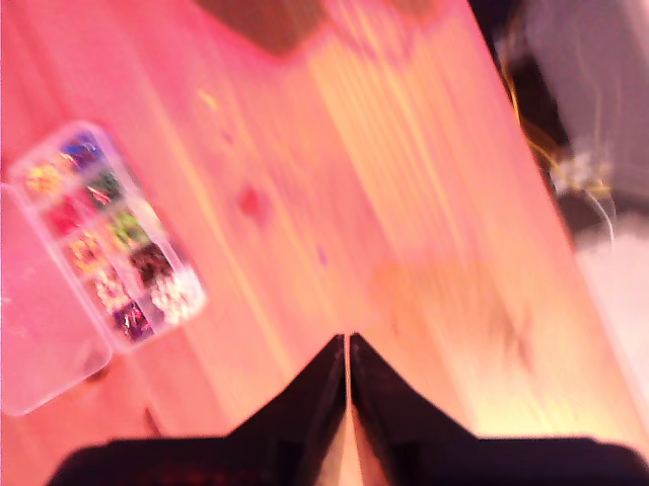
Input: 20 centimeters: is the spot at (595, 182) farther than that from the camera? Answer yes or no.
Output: Yes
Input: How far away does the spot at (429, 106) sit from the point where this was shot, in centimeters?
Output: I'd estimate 24.5 centimeters.
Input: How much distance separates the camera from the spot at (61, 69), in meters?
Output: About 0.271 meters.
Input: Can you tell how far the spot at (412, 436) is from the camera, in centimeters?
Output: Around 7.8 centimeters.
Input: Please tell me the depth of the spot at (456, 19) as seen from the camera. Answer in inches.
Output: Roughly 9.3 inches.
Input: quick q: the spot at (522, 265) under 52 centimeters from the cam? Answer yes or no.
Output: Yes
